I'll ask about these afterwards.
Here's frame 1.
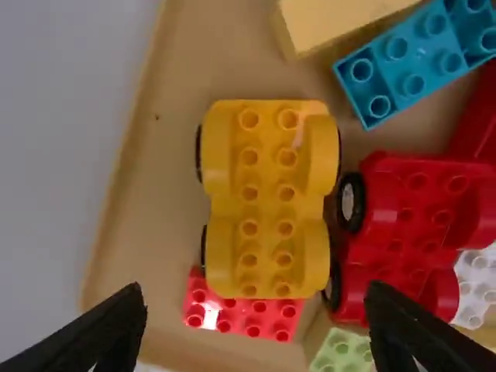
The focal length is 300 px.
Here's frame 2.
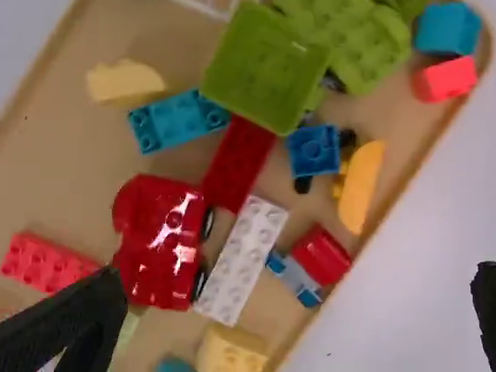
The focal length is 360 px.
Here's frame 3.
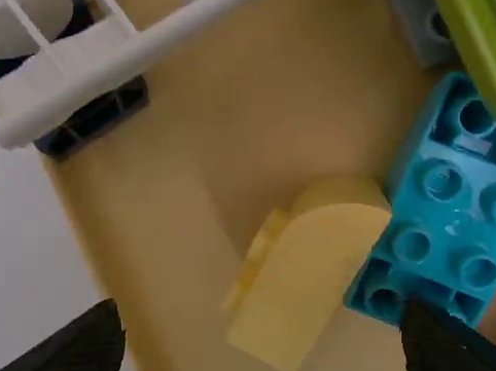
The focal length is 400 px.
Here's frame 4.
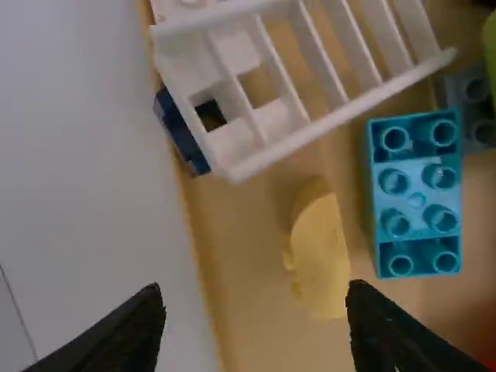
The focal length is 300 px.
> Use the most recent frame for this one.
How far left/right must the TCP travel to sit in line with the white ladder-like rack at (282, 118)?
right by 0.8cm
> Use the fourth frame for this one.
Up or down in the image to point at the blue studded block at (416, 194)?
up
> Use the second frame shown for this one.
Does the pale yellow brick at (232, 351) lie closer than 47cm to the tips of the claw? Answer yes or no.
yes
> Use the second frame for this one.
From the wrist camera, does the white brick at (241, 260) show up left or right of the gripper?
left
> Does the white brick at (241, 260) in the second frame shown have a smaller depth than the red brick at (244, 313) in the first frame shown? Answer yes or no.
no
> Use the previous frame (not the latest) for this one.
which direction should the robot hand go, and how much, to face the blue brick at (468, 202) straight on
right by 4.9cm, up by 2.4cm
